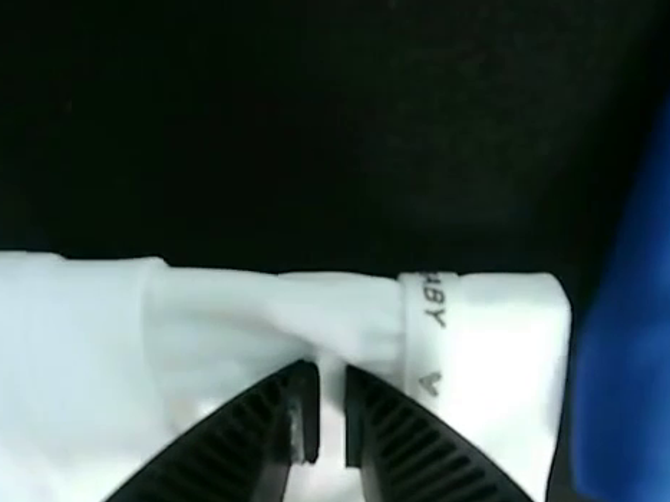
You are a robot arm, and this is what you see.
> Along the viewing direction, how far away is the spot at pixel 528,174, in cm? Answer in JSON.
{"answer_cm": 11.6}
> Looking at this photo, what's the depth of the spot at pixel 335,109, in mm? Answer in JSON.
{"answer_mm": 115}
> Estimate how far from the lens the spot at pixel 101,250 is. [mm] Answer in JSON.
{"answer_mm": 120}
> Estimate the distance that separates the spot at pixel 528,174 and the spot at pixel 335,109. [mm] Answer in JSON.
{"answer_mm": 37}
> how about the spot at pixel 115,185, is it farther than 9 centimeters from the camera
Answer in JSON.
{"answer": true}
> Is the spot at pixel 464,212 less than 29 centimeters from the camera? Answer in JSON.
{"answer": true}
